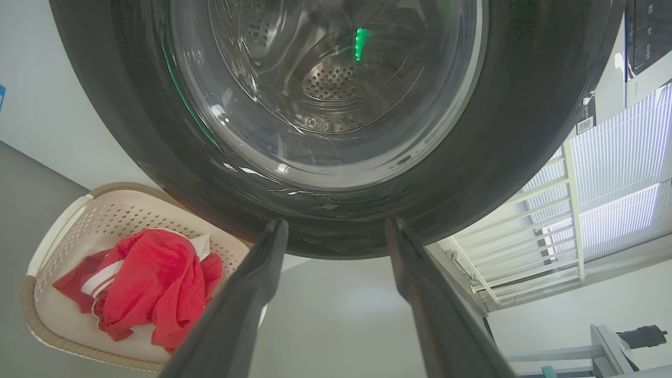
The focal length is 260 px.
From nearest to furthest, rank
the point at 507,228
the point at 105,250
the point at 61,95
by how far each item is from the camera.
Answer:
1. the point at 61,95
2. the point at 105,250
3. the point at 507,228

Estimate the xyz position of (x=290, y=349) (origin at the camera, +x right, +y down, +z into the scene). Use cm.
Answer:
(-12.7, 38.9, 67.0)

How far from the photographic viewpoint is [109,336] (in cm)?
35.8

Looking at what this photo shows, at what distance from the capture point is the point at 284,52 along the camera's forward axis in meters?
0.324

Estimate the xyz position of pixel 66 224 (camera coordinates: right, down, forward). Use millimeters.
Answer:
(-348, 28, 309)

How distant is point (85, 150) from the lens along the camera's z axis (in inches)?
14.72

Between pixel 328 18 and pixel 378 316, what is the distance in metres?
1.069

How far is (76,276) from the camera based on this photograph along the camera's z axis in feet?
1.179

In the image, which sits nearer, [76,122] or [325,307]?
[76,122]

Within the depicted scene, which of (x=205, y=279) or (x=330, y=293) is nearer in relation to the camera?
(x=205, y=279)

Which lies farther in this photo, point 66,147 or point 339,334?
point 339,334

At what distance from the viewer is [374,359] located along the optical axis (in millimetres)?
931

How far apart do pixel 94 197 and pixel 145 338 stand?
0.232m

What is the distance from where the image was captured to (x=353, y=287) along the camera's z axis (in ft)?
3.385

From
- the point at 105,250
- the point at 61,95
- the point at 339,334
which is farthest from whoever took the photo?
the point at 339,334

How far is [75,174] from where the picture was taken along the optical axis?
1.343 feet

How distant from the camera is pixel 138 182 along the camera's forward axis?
1.367 feet

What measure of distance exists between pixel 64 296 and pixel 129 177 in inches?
7.75

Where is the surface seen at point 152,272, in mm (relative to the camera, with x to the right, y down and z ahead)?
(-265, 100, 355)

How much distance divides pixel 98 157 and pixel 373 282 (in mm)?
1063

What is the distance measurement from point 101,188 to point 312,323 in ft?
2.060

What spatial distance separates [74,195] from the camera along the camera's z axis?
1.410 ft

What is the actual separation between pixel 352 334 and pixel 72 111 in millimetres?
922
